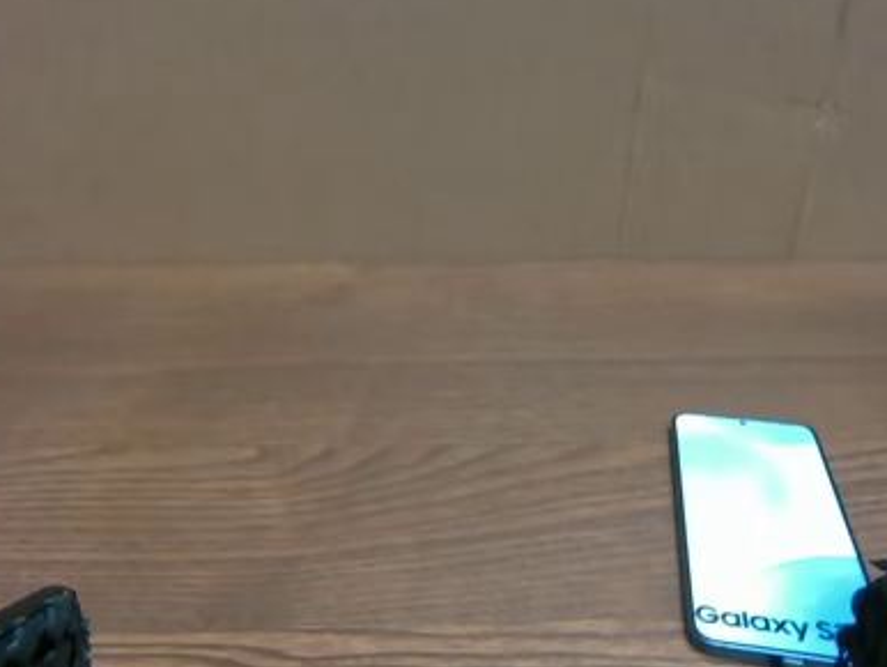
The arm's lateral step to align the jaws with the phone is 14.0 cm right.
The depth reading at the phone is 32.9 cm.
